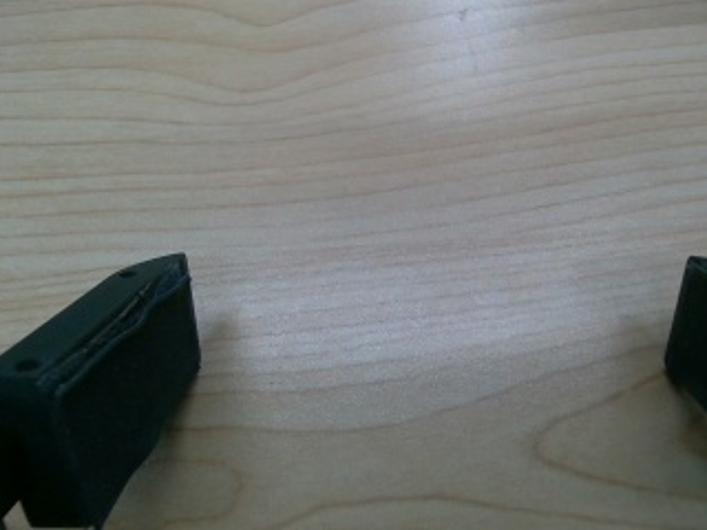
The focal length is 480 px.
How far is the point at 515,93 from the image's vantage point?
16.1 cm

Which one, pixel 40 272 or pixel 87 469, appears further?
pixel 40 272

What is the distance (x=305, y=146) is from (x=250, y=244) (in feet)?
0.126

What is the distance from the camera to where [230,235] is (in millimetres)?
145

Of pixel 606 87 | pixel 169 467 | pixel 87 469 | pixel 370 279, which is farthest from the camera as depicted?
pixel 606 87

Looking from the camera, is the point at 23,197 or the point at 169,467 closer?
the point at 169,467

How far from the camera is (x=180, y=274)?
0.090 meters

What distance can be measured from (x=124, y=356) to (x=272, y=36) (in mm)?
146

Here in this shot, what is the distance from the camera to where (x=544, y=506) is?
0.349 feet

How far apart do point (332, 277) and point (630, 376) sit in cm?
8.2

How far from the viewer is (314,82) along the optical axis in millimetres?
169

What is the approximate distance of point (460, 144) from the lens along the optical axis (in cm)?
15.3

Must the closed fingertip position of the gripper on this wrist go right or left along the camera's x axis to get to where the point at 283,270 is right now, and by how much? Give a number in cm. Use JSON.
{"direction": "left", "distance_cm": 3.6}

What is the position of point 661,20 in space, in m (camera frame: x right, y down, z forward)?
(0.116, -0.092, 0.172)

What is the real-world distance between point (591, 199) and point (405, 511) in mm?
102

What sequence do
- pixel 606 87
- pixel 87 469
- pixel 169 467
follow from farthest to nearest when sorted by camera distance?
pixel 606 87, pixel 169 467, pixel 87 469

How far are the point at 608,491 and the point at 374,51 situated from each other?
0.155 meters

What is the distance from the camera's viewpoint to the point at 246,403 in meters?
0.122

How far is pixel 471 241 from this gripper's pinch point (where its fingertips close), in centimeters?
3.4

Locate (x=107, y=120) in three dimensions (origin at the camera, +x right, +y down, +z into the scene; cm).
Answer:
(-8.4, -4.9, 16.8)

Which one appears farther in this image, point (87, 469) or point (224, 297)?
point (224, 297)

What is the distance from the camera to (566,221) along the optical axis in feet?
0.454

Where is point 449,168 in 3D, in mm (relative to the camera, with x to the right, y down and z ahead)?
(30, -30, 150)

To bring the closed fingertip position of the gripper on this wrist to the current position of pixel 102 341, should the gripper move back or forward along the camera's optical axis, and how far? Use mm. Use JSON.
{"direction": "back", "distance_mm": 43}

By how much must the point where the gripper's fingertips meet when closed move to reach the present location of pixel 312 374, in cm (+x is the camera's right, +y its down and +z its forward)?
(-2.7, 2.1, 1.2)

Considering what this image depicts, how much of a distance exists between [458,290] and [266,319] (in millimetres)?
53

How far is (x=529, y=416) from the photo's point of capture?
0.379 ft
